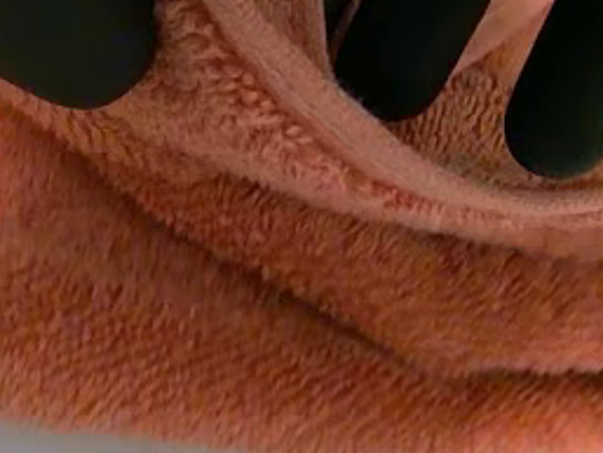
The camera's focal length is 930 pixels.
I need to know: is the spot at pixel (259, 296) over 0.078 metres from the camera? Return JSON.
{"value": true}
If you stretched a string from the spot at pixel (597, 113) straight to the spot at pixel (592, 315), how long would it be? I need it in metres. Return JSON.
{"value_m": 0.053}
I'd like to know which is nearer the camera: the spot at pixel (597, 113) or the spot at pixel (76, 381). Return JSON.
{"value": "spot at pixel (597, 113)"}
For this image, determine the depth of the spot at pixel (585, 397). I need it in metres. Return JSON.
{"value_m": 0.170}
